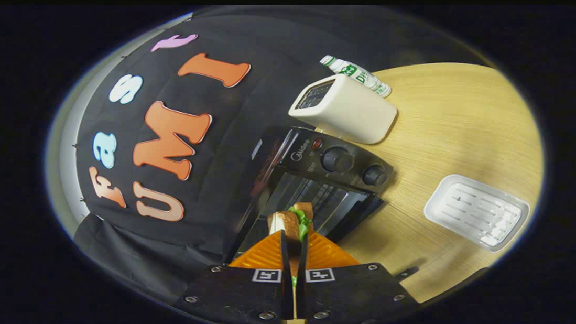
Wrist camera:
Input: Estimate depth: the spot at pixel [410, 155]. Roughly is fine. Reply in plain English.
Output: The spot at pixel [410, 155] is at a depth of 23 centimeters.
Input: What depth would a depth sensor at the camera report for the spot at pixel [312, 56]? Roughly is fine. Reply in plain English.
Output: The camera sees the spot at pixel [312, 56] at a depth of 57 centimeters.
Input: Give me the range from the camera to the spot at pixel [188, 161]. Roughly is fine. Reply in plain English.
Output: Measured from the camera, the spot at pixel [188, 161] is 59 centimeters away.
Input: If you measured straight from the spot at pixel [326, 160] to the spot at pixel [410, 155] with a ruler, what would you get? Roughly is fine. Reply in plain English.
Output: The distance from the spot at pixel [326, 160] to the spot at pixel [410, 155] is 16 centimeters.
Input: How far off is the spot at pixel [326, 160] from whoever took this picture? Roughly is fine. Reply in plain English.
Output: The spot at pixel [326, 160] sits 21 centimeters from the camera.
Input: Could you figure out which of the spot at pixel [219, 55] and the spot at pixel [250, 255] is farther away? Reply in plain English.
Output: Seen from the camera, of the spot at pixel [219, 55] and the spot at pixel [250, 255] the further one is the spot at pixel [219, 55].
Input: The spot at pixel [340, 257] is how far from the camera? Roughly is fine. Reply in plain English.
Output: Measured from the camera, the spot at pixel [340, 257] is 9 centimeters away.
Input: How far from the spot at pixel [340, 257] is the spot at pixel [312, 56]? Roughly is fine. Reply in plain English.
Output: Measured point to point, the spot at pixel [312, 56] and the spot at pixel [340, 257] are 74 centimeters apart.
